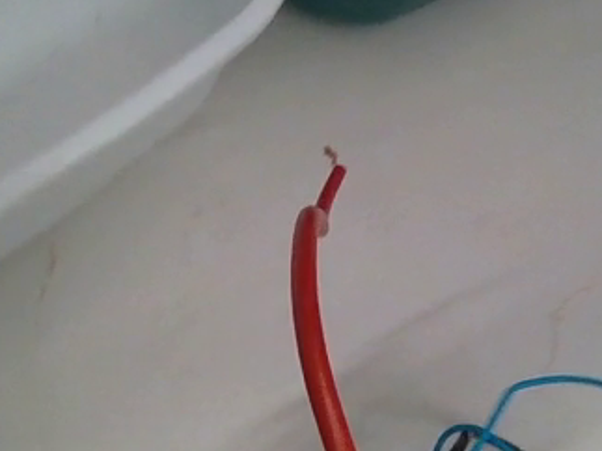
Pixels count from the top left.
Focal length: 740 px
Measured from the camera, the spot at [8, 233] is 17.4 cm away.
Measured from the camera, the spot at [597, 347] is 25.0 cm away.
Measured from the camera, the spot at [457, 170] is 26.0 cm away.
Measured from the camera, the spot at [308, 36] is 26.2 cm away.
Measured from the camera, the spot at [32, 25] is 23.1 cm away.
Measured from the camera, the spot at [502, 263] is 25.1 cm away.
